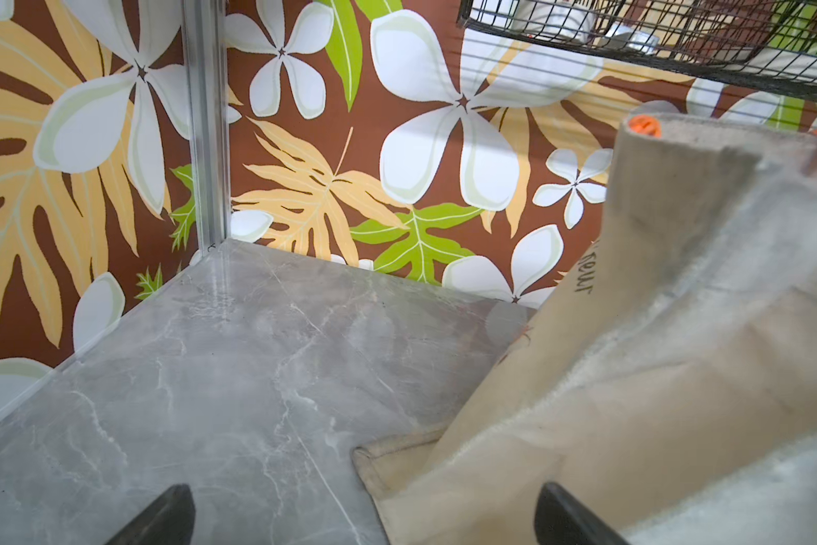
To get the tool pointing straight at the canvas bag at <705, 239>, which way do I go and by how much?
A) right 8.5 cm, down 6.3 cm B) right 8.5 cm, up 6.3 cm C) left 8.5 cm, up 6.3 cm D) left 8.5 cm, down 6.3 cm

B

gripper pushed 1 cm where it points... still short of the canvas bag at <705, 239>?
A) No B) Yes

B

